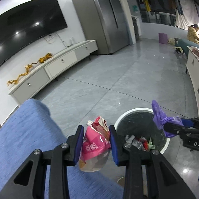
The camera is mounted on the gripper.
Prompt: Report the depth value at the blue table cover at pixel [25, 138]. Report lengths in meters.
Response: 0.176 meters

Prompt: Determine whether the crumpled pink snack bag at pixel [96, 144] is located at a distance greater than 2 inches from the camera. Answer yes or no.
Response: yes

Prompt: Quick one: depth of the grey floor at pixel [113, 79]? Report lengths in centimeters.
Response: 111.1 centimeters

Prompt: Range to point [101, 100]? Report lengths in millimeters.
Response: 897 millimeters

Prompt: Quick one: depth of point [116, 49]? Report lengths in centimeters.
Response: 181.2 centimeters

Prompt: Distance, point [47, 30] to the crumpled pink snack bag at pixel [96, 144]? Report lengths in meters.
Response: 1.791 meters

